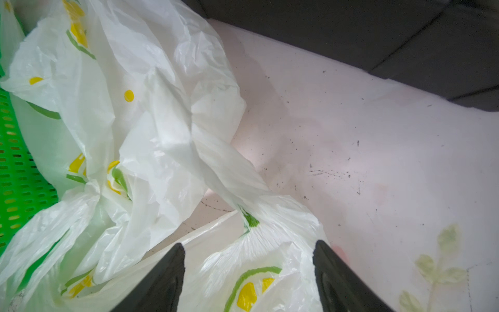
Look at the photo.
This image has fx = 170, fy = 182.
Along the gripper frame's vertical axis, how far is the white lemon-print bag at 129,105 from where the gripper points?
2.0 inches up
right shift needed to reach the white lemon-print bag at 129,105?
No
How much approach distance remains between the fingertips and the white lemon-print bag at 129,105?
3.9 inches
